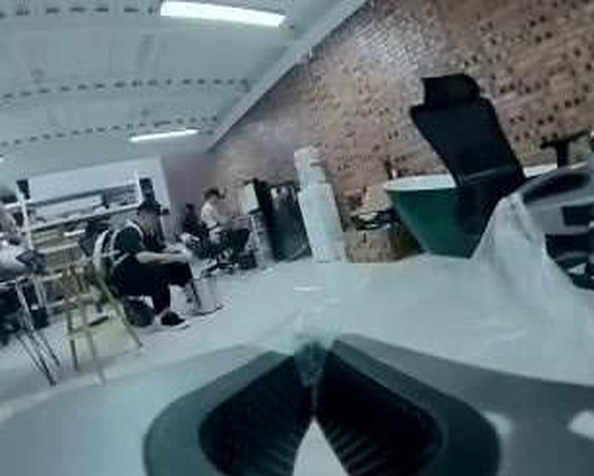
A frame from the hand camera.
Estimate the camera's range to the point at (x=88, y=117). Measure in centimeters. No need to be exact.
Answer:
380 cm
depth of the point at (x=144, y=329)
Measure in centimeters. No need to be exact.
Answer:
235 cm
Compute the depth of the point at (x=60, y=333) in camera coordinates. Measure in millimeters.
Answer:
2671 mm
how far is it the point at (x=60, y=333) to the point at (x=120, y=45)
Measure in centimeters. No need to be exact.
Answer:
319 cm
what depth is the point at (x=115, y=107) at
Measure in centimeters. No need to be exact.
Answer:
381 cm
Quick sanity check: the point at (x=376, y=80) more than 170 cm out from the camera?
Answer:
yes
